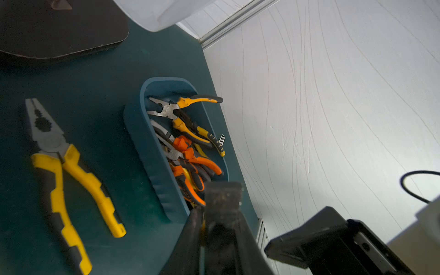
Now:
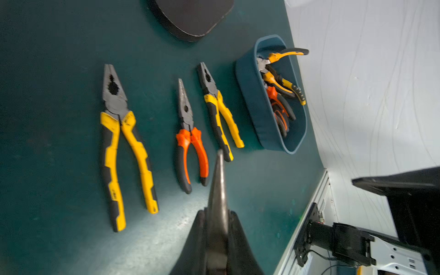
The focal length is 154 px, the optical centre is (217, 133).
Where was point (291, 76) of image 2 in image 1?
[207, 124]
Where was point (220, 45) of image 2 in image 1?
[98, 81]
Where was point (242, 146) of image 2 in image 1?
[122, 234]
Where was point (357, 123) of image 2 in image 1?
[279, 170]
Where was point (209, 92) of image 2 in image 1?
[41, 149]
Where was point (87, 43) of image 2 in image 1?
out of view
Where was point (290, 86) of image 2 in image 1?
[206, 135]
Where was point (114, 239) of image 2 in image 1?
out of view
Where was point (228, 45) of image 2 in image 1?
[115, 82]
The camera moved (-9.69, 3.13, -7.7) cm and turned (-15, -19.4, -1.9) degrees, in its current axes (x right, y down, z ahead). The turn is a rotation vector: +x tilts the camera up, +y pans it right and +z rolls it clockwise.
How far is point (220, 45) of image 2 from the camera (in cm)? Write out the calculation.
Match in image 1: (98, 81)
Lens distortion: small, but non-square pixels can throw off triangulation
Depth ≈ 32.2 cm
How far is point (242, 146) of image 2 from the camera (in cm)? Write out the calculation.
Match in image 1: (122, 234)
Lens distortion: small, but non-square pixels can throw off triangulation
Depth ≈ 31.6 cm
